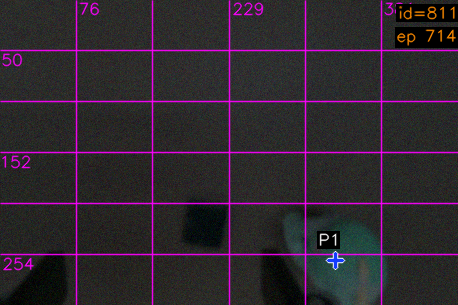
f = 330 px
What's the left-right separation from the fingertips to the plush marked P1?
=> Just about 21.6 centimeters right.
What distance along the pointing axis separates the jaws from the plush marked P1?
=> 26.5 centimeters ahead.
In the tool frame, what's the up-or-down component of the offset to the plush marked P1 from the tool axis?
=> Shift 14.0 centimeters down to line up.
